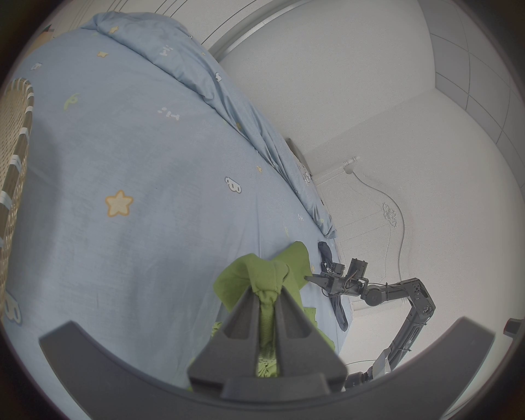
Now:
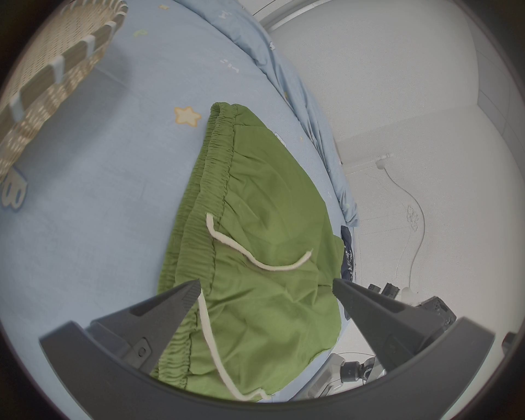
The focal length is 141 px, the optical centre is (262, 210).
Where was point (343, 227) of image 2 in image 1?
[320, 244]
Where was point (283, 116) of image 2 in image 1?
[236, 153]
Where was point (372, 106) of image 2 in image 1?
[332, 114]
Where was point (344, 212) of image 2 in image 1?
[320, 227]
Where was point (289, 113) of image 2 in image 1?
[243, 146]
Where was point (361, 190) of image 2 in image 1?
[334, 198]
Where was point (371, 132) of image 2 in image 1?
[334, 139]
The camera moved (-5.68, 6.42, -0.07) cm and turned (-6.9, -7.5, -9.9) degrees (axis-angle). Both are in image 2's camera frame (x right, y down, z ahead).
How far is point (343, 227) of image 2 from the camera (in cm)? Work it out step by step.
Same point in image 1: (320, 244)
Lens distortion: too large to triangulate
Depth ≈ 68.1 cm
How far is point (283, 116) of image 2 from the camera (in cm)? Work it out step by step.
Same point in image 1: (236, 153)
Lens distortion: too large to triangulate
Depth ≈ 38.9 cm
